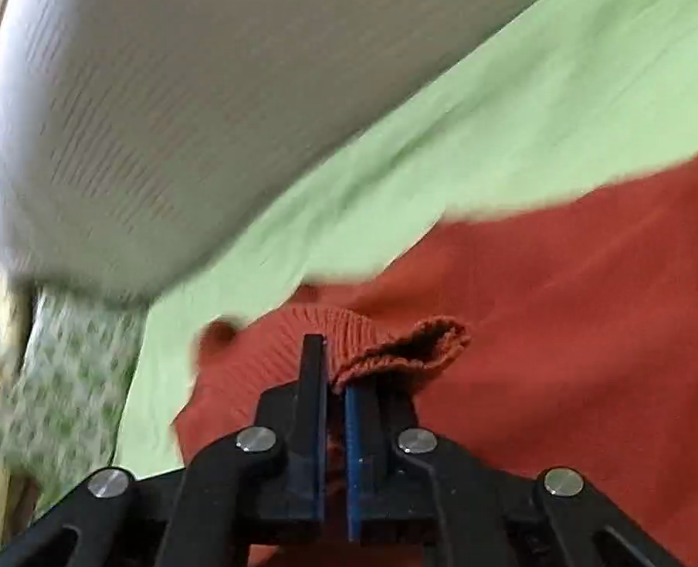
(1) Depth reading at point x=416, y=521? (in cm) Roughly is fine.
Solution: Looks like 7 centimeters.
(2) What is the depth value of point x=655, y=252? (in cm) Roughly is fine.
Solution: The depth is 17 centimeters.
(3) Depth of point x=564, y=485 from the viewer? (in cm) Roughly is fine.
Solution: Estimated at 7 centimeters.
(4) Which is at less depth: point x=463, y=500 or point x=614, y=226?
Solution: Going with point x=463, y=500.
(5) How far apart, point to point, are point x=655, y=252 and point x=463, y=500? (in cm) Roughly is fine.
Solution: Roughly 16 centimeters in a straight line.
